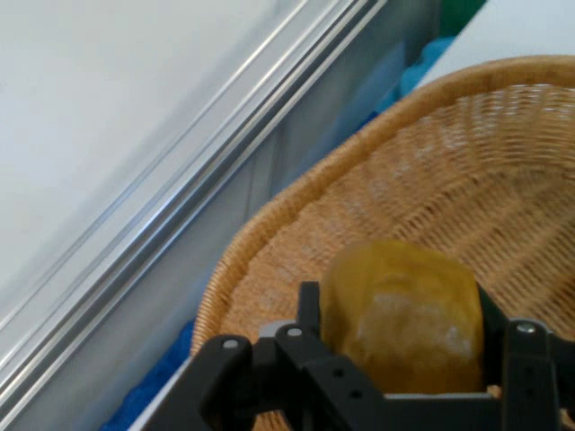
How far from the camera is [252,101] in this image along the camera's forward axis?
538 millimetres

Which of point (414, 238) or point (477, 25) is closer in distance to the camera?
point (414, 238)

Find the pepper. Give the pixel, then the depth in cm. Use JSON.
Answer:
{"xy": [404, 309], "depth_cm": 14.3}

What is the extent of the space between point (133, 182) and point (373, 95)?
44.3 cm

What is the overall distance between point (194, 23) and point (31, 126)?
17.9cm

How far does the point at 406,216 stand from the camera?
1.335ft

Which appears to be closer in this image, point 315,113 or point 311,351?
point 311,351

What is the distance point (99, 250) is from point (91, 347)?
14.8 cm

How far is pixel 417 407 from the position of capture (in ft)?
0.338

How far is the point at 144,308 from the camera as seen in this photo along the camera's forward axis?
63.5 centimetres

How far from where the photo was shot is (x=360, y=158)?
1.249 feet

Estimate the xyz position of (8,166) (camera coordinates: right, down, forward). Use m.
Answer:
(-0.234, -0.040, 0.459)

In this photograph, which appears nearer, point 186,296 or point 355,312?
point 355,312

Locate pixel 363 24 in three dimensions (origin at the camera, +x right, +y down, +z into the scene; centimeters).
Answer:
(8.2, -20.9, 59.8)

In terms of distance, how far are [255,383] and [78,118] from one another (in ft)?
1.355

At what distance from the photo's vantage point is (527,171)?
398mm

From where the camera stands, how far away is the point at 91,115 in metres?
0.492

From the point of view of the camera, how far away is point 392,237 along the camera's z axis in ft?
1.329
